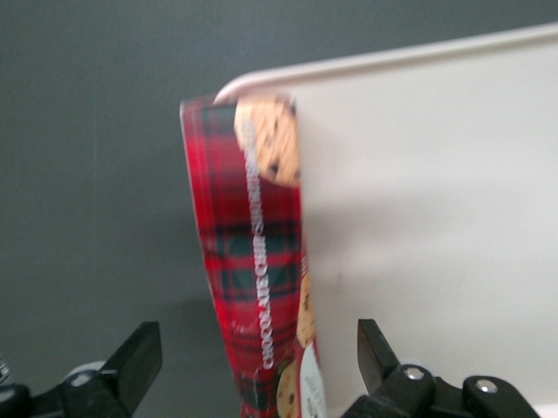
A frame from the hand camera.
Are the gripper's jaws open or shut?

The gripper's jaws are open.

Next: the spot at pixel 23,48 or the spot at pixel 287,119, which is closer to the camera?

The spot at pixel 287,119 is closer.

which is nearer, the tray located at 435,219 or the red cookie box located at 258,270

The red cookie box sits closer.

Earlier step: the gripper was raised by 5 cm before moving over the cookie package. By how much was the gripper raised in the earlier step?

The gripper was raised by 5 cm.

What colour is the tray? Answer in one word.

White

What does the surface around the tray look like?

It is a plain, dark grey surface.

